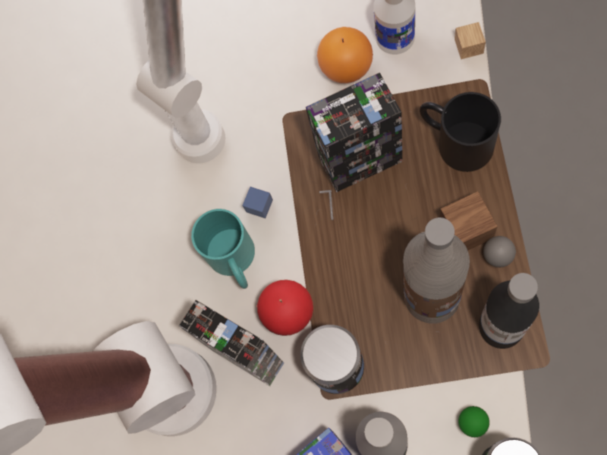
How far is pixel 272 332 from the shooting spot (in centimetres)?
114.2

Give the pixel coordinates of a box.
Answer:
(232, 342)

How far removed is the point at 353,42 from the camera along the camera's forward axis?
1216 millimetres

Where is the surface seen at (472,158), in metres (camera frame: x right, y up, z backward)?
(0.231, 0.094, -1.168)

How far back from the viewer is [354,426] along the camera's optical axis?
1129mm

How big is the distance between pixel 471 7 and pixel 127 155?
56.7 centimetres

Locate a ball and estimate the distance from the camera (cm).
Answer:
(499,251), 113.2 cm

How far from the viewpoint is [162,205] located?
1.256 m

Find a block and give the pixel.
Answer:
[470,40]

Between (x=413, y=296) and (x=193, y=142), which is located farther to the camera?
(x=193, y=142)

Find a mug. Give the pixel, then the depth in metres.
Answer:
(221, 240), 1.224 metres

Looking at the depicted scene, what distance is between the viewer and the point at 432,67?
127.2cm

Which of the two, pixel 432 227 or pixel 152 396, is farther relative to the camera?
pixel 152 396

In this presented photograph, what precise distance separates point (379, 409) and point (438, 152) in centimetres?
37.4

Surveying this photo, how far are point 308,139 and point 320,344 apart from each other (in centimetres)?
34.3

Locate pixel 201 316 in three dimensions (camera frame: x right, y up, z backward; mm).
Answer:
(-121, -105, -1010)

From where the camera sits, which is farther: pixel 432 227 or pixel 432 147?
pixel 432 147

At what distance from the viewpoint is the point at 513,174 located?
2.139 metres

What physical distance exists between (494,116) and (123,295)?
57.6 centimetres

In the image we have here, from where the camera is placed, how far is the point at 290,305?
1.117 m

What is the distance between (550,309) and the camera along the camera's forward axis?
6.654 ft
